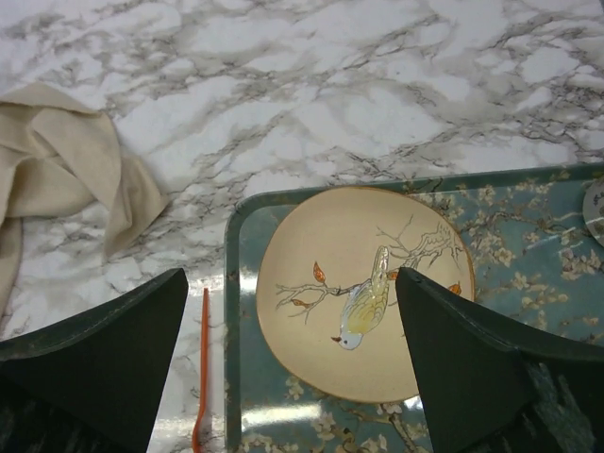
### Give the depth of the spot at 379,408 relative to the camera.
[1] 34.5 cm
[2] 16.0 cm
[1]

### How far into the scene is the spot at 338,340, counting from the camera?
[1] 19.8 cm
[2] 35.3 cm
[2]

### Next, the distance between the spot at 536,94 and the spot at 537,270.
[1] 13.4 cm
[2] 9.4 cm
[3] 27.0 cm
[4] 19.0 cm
[4]

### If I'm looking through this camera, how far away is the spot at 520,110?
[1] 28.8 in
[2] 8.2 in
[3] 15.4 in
[3]

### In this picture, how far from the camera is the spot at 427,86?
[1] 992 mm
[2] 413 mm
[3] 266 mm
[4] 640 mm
[2]

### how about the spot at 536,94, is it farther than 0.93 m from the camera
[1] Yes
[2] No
[2]

